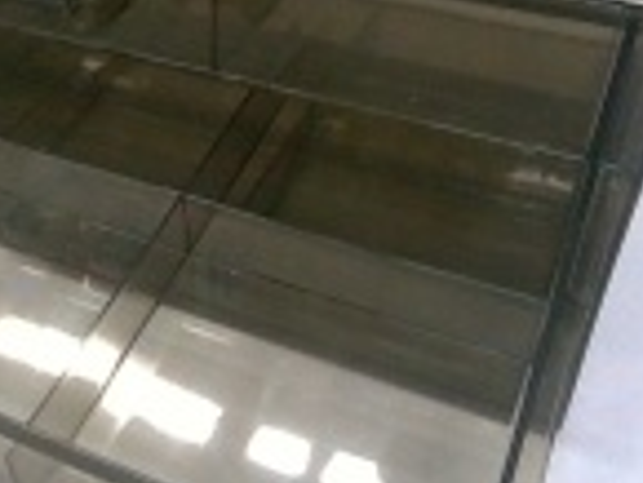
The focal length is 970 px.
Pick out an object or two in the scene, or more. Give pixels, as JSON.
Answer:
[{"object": "divided open drawer", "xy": [90, 374]}]

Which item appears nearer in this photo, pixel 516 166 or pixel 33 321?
pixel 516 166

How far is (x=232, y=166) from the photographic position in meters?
0.211

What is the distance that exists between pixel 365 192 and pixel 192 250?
43 mm

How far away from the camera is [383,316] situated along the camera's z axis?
0.220 m

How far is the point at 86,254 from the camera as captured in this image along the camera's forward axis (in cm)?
23.7

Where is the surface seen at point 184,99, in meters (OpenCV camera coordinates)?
(-0.029, -0.030, 0.202)

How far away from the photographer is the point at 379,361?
0.228m

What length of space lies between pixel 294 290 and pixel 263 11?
6.9 cm

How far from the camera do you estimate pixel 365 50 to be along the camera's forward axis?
0.181 m

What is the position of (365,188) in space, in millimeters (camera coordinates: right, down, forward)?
(9, -11, 208)

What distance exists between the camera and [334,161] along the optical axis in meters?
0.206

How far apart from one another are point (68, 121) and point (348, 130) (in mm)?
65

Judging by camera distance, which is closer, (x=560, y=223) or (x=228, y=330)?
(x=560, y=223)

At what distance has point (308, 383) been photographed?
0.229 metres

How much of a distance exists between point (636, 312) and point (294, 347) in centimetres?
8.6

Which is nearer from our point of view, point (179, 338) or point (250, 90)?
point (250, 90)

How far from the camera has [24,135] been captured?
22.1 cm
